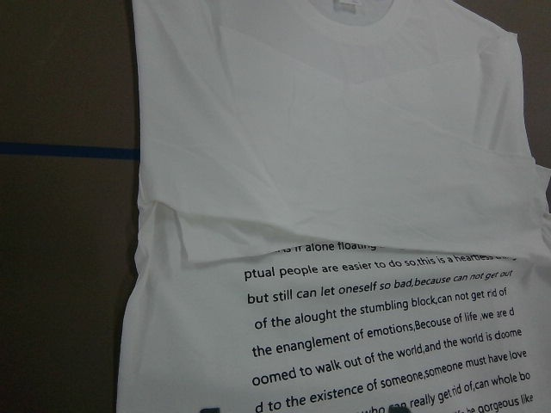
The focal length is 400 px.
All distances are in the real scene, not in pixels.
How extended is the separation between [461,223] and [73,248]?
0.397m

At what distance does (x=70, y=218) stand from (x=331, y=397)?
27.2cm

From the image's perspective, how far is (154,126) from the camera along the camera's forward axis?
0.364m

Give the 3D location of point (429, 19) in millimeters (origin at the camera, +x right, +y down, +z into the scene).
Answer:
(201, -248, 523)

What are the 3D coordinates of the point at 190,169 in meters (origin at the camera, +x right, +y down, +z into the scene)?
(-0.077, -0.035, 0.362)

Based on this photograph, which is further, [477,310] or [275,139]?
[477,310]

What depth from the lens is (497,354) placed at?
0.431 m

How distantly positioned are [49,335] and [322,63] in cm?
37.2

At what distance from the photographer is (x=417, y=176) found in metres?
0.451

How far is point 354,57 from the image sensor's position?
46.6 cm

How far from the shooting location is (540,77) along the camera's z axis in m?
0.574

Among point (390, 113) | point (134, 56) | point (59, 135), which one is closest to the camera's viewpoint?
point (59, 135)

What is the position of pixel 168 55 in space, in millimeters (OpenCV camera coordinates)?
(-104, -149, 389)

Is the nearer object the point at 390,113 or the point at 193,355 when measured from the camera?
the point at 193,355

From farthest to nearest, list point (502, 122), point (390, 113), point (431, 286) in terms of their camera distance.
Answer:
point (502, 122) → point (390, 113) → point (431, 286)

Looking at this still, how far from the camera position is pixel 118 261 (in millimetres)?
329

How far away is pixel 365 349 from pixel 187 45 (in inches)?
13.57

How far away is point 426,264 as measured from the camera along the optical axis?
0.423 meters

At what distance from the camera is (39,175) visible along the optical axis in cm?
32.5

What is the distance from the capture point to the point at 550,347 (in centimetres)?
45.6

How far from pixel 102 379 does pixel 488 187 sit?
0.452 meters

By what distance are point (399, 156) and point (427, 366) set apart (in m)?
0.222

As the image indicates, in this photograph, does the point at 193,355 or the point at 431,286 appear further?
the point at 431,286
